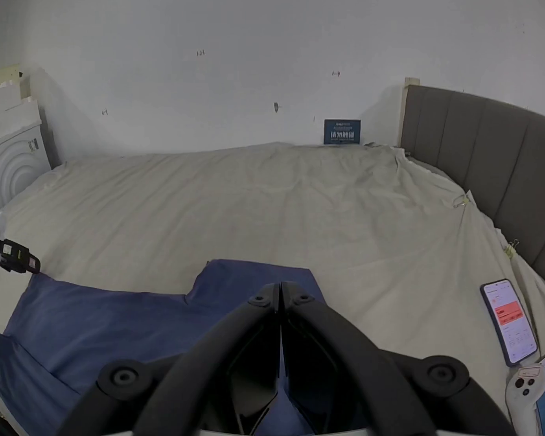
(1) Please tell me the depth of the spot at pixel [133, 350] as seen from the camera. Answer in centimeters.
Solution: The depth is 25.0cm.
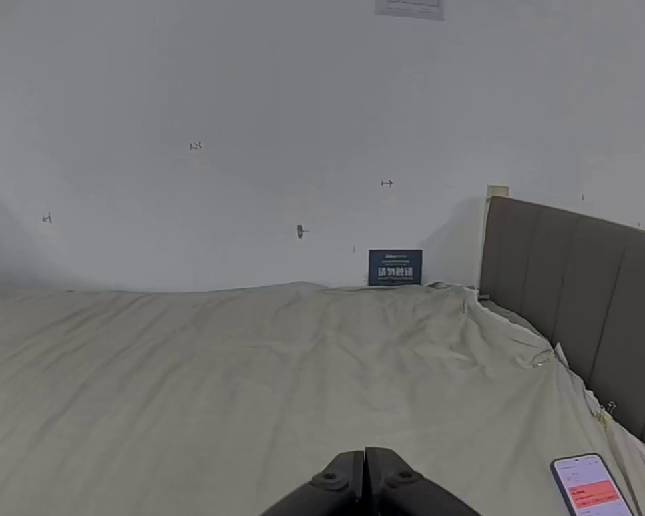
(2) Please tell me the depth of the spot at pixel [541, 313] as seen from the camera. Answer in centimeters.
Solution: The depth is 71.1cm.
